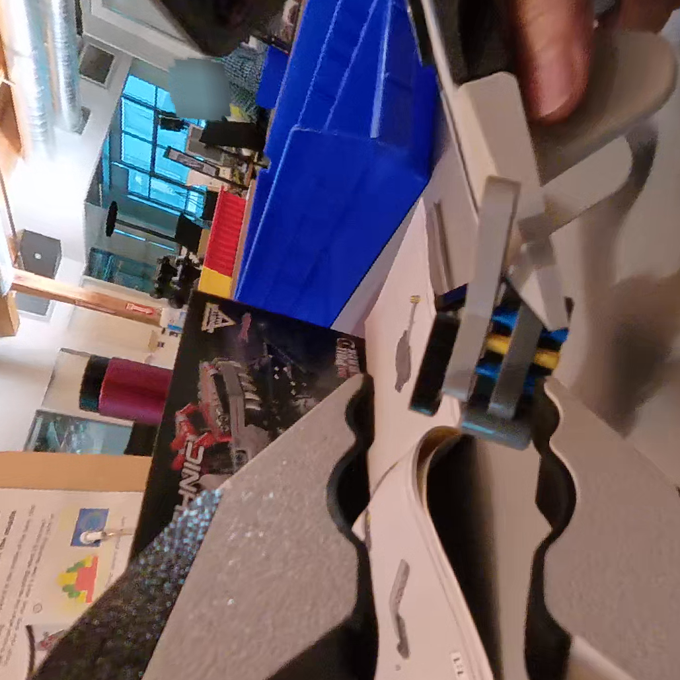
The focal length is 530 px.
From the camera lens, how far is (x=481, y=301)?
0.484 ft

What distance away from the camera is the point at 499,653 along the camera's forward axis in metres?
0.19

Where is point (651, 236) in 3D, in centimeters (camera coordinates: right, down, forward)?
(10.9, -3.7, 17.7)

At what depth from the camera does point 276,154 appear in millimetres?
684

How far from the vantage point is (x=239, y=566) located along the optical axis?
79 mm

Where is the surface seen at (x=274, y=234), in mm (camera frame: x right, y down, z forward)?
(-47, -82, 489)

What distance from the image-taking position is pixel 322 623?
0.220 ft

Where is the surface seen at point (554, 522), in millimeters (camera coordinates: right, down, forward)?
(43, 36, 96)

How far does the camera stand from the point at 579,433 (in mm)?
100

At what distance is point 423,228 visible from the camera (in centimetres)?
37.5

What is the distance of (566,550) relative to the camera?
72mm

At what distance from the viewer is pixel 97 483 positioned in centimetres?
48.1
